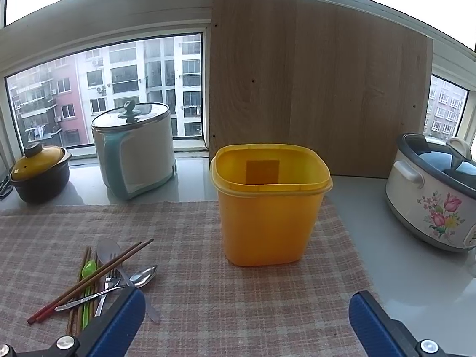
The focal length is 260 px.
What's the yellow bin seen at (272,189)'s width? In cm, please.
12 centimeters.

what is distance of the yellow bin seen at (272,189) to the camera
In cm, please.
28 centimeters.

